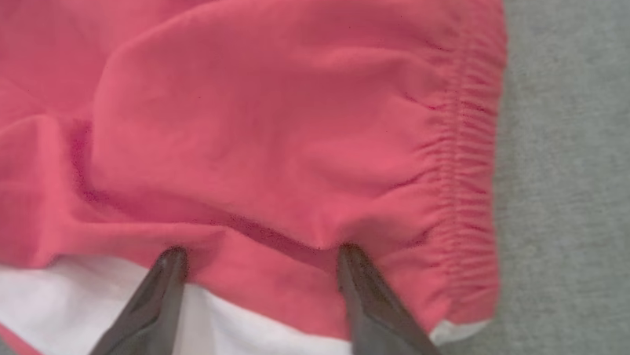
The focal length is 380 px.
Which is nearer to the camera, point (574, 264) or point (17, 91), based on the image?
point (574, 264)

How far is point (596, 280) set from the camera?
103 mm

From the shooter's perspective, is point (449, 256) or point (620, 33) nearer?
point (449, 256)

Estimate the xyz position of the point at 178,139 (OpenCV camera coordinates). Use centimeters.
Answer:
(-3.2, -0.9, 8.9)

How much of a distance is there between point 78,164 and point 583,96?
0.490 ft

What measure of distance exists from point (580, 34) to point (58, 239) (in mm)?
167

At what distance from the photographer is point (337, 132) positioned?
0.091 m

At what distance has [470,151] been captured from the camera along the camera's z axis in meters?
0.091

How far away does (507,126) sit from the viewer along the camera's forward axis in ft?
0.402

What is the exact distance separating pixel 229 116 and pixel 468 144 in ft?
0.175

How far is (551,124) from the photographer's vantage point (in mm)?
122

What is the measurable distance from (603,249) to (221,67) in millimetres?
106

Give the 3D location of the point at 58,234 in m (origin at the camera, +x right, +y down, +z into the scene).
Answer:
(-0.065, 0.014, 0.089)

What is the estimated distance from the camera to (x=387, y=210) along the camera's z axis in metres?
0.088

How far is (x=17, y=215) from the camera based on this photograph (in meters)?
0.089

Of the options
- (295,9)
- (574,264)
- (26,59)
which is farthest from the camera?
(26,59)

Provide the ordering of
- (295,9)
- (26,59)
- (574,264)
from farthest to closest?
(26,59) > (574,264) > (295,9)

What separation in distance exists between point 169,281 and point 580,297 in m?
0.102

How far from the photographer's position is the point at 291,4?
0.082m

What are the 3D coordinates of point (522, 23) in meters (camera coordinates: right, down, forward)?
(0.067, -0.050, 0.140)

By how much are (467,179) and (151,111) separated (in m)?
0.073

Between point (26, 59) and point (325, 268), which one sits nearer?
point (325, 268)

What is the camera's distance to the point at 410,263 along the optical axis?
0.292ft
